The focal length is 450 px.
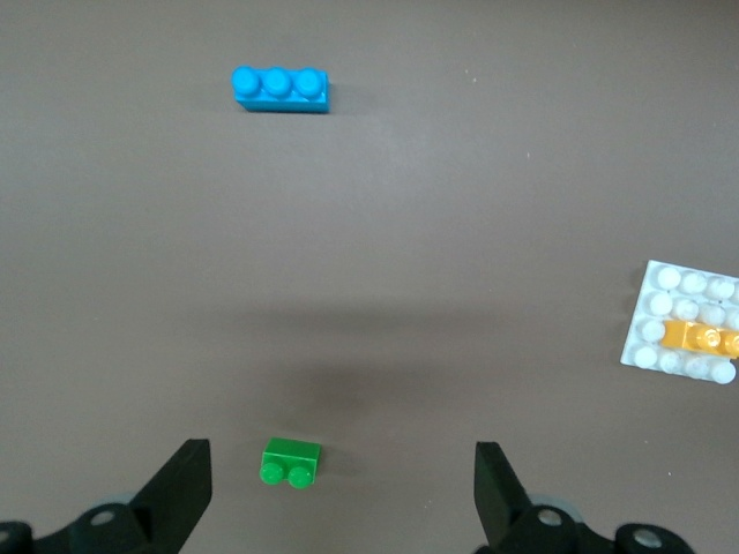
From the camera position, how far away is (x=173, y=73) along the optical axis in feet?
1.604

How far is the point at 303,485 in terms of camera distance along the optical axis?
0.506 meters

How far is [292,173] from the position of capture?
1.660 ft

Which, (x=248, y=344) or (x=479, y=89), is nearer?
(x=479, y=89)

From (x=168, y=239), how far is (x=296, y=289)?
158 mm

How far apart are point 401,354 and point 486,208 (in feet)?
0.652

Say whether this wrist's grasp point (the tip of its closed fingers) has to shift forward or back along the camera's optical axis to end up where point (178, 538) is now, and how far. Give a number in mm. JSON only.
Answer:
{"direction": "back", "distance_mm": 38}

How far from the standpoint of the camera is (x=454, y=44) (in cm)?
48.7

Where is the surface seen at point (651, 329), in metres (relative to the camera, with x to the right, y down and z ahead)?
(0.328, 0.056, 0.523)

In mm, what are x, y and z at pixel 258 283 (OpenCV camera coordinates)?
(-134, 2, 523)

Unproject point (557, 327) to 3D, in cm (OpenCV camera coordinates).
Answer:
(22.0, 5.4, 53.5)

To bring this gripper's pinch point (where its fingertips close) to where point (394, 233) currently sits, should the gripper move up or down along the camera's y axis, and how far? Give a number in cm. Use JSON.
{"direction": "up", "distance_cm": 11.8}

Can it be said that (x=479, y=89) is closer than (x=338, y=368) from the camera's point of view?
Yes

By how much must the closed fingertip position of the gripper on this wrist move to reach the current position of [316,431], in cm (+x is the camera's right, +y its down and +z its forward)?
(-5.9, 12.2, 38.7)

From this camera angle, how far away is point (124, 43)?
1.588ft

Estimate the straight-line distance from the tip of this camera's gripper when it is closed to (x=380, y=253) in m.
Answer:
0.369

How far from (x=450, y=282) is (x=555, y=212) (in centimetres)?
14.5

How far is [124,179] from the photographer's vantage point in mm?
505

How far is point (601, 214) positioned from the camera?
51.6cm

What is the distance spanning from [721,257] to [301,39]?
54.5cm

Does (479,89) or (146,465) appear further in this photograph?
(146,465)

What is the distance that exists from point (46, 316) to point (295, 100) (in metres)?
0.390

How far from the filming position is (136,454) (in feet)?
1.820

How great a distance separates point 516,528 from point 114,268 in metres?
0.538

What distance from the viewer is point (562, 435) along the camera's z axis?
0.555 metres
